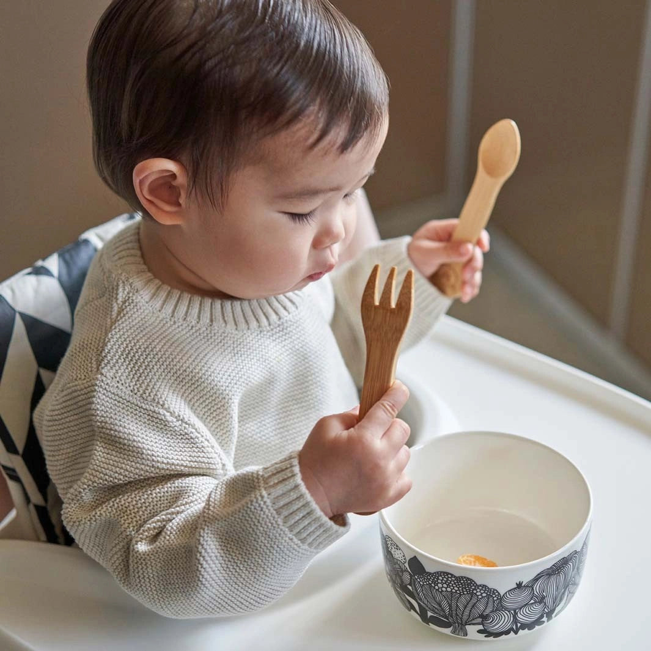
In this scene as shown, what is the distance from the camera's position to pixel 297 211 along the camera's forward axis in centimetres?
59

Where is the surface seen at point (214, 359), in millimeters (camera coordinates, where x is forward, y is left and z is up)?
(646, 83, -26)

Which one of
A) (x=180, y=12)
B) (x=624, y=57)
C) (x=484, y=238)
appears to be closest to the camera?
(x=180, y=12)

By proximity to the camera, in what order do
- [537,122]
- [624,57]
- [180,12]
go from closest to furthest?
[180,12]
[624,57]
[537,122]

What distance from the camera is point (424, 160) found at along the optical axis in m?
2.01

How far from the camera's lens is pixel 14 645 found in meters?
0.60

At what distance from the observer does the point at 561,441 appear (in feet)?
2.42

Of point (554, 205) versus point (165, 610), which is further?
point (554, 205)

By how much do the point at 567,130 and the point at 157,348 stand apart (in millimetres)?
1205

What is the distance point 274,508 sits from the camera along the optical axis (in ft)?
1.76

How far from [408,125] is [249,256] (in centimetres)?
138

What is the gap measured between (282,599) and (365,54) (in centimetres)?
38

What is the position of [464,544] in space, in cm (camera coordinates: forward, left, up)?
(66, -11, -17)

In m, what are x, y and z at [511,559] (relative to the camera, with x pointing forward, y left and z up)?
(0.65, -0.14, -0.18)

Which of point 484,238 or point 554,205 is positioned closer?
point 484,238

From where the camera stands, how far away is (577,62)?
1.54m

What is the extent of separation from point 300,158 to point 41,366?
294mm

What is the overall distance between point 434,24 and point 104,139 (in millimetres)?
1374

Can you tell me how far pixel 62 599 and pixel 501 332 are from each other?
4.46ft

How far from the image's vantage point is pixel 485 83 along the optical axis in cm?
186

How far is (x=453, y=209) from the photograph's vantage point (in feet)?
7.00

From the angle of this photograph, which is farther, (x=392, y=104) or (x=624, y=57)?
(x=392, y=104)

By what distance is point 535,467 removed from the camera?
2.08ft
